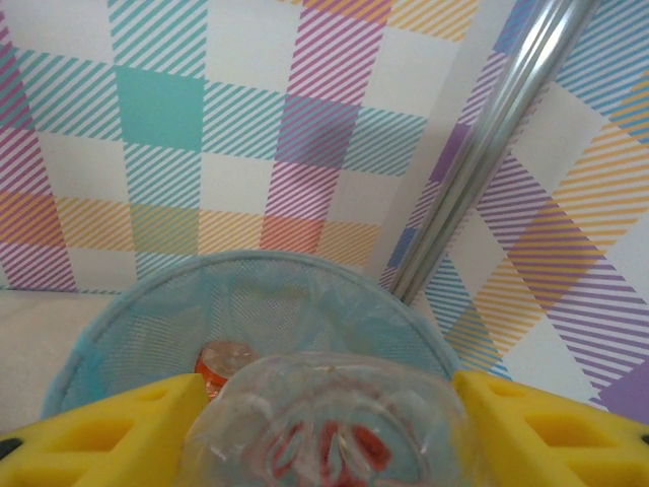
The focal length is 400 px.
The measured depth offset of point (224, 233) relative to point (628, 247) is 23.0 cm.
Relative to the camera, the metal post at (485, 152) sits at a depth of 49.6 cm.
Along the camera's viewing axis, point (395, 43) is 41.8 cm out.
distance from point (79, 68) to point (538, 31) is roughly 47.1 cm
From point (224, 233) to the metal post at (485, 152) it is 36.4 cm.
